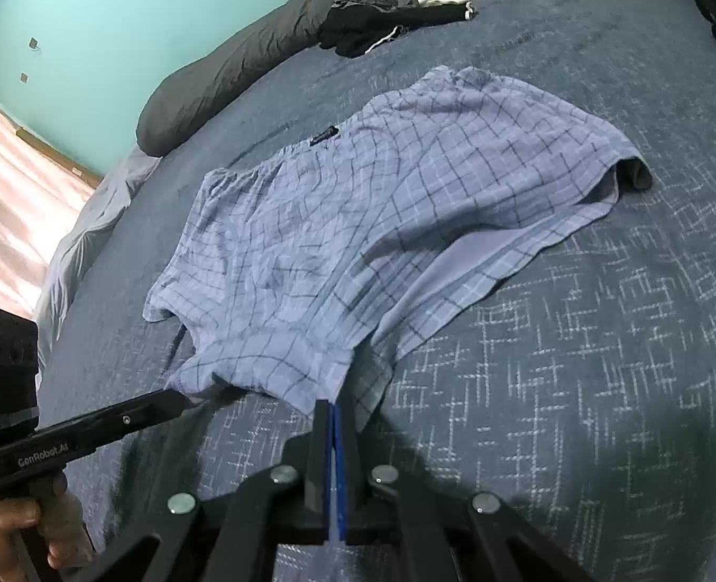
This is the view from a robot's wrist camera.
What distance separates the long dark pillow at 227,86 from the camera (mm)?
827
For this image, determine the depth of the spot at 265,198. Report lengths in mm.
297
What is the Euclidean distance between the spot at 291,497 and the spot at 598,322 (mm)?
121
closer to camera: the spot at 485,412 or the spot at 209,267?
spot at 485,412
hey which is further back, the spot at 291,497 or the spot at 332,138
spot at 332,138
